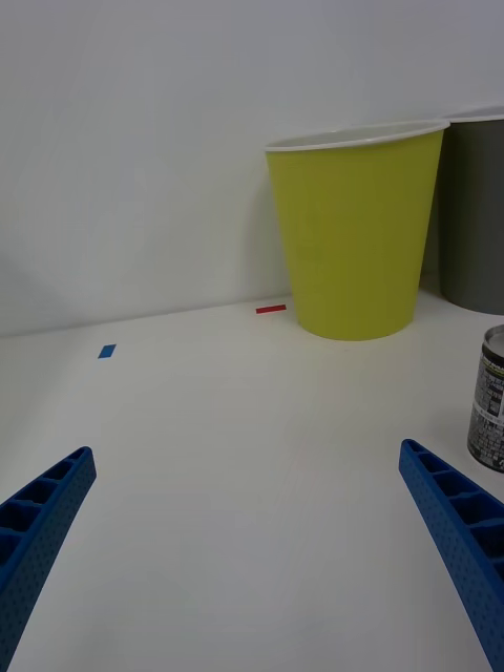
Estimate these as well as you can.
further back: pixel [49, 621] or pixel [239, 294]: pixel [239, 294]
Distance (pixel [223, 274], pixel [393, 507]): 17.3 inches
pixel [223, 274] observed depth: 25.4 inches
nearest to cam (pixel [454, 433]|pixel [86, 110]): pixel [454, 433]
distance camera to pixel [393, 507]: 11.6 inches
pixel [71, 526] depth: 12.6 inches
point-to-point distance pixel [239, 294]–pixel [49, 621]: 19.3 inches
